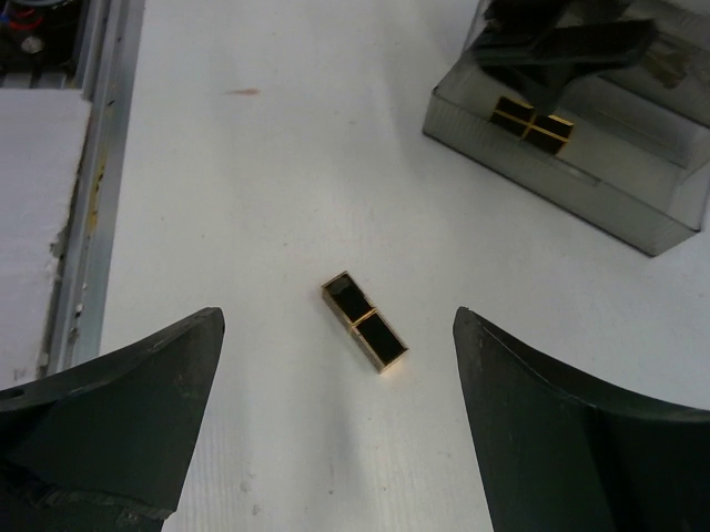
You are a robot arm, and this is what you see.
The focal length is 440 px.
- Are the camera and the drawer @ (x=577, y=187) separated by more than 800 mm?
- Nope
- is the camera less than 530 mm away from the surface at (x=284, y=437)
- Yep
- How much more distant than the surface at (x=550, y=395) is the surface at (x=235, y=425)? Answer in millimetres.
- About 213 mm.
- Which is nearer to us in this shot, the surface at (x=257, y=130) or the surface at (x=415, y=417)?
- The surface at (x=415, y=417), I think.
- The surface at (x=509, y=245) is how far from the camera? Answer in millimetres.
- I'd say 372 mm.
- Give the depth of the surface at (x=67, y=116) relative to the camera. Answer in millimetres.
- The camera is 386 mm from the surface at (x=67, y=116).
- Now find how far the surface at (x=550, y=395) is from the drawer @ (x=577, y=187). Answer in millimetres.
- Around 333 mm.
